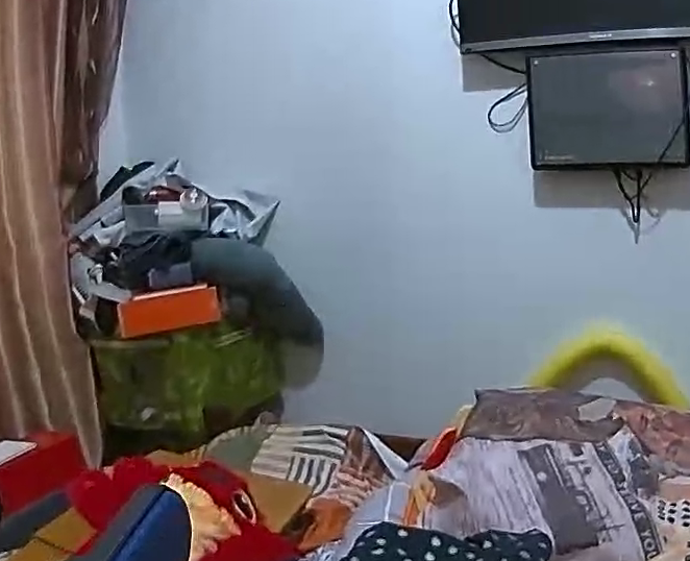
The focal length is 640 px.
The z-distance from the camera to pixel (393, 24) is 172 cm.
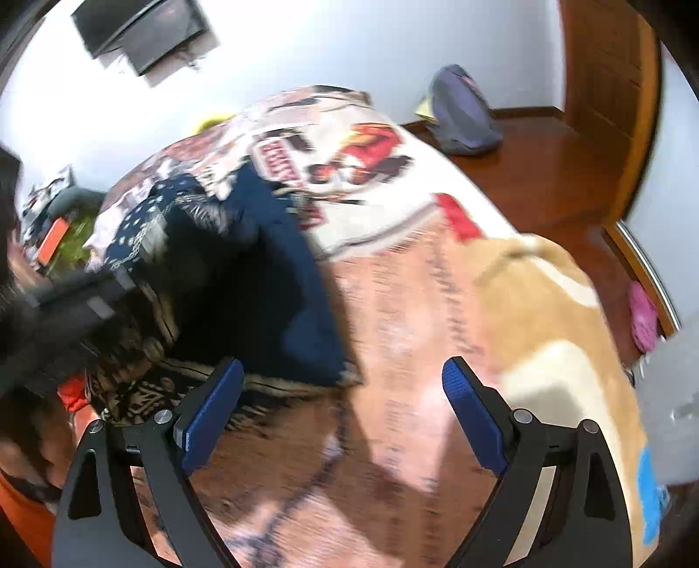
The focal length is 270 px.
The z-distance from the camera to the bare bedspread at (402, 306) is 20 cm.
